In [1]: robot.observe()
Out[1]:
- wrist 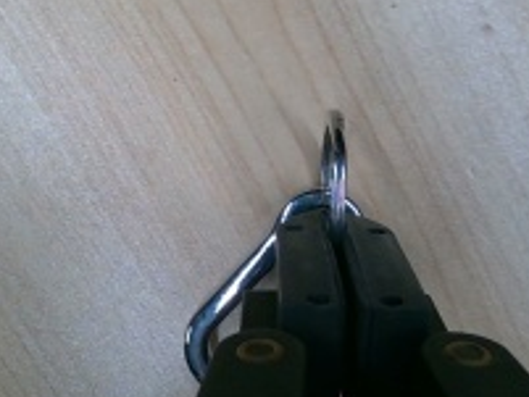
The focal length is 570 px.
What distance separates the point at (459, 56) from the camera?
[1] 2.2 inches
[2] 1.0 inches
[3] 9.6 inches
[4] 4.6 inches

[4]

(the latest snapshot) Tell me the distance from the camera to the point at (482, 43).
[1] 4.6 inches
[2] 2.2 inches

[1]

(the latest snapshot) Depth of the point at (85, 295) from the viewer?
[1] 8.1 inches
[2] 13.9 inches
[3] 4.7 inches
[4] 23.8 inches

[3]

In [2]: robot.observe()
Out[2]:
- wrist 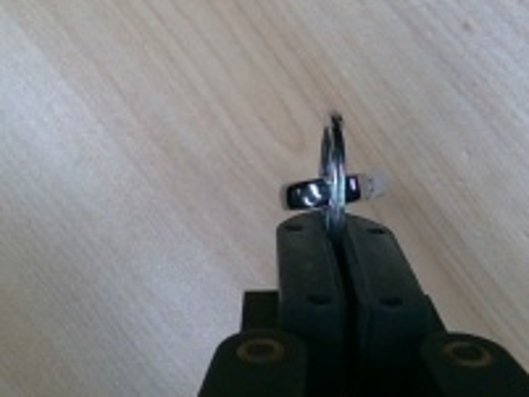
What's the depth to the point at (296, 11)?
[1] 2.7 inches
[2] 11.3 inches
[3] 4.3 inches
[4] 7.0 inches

[4]

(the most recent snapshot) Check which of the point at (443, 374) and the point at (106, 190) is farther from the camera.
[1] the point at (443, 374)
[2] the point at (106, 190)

[2]

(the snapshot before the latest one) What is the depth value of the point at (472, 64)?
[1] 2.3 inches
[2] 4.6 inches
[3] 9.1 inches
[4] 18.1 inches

[2]

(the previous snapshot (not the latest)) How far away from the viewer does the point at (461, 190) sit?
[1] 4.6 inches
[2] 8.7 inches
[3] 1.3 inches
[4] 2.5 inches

[1]

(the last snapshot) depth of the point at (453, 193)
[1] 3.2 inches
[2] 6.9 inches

[2]

